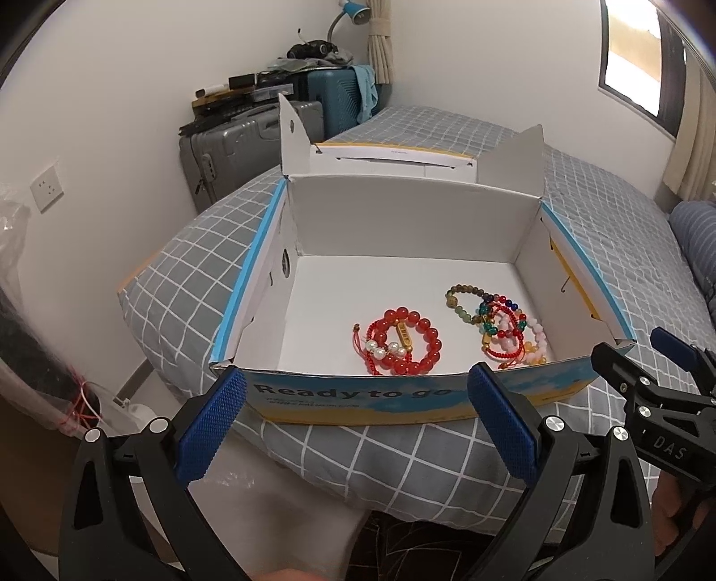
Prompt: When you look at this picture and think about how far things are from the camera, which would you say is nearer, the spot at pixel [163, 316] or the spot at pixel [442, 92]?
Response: the spot at pixel [163, 316]

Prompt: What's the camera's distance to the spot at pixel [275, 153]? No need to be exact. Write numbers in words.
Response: seven hundred three millimetres

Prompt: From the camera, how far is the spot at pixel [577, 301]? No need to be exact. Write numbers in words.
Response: two hundred thirty-three millimetres

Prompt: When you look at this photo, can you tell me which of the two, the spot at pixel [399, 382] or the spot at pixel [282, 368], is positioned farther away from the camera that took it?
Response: the spot at pixel [282, 368]

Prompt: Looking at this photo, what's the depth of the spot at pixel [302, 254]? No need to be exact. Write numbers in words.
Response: three hundred sixty-eight millimetres

